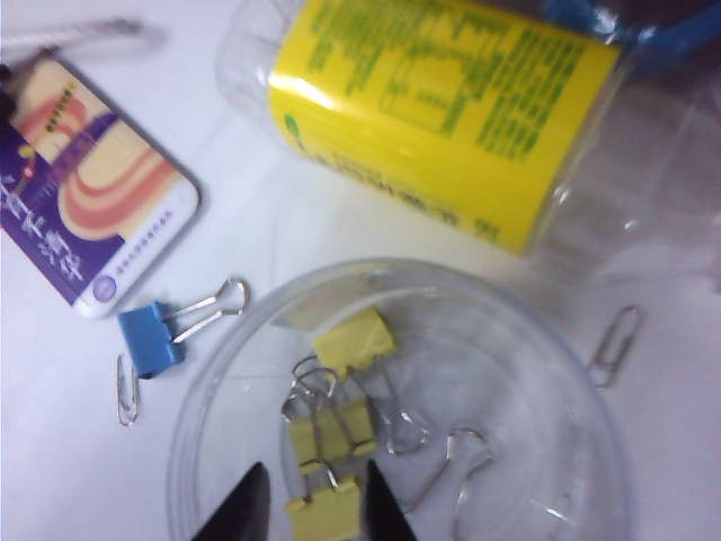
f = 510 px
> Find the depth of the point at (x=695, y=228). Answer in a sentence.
The depth of the point at (x=695, y=228) is 148 millimeters.
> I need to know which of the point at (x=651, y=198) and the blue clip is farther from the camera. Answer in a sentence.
Out of the point at (x=651, y=198) and the blue clip, the one further from the camera is the blue clip.
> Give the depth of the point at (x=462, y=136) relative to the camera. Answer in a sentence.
The z-distance from the camera to the point at (x=462, y=136) is 129 millimeters.
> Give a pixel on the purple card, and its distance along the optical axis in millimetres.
(x=91, y=215), 212 millimeters
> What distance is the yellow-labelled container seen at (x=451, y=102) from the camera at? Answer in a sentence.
The yellow-labelled container seen at (x=451, y=102) lies at roughly 130 millimeters from the camera.
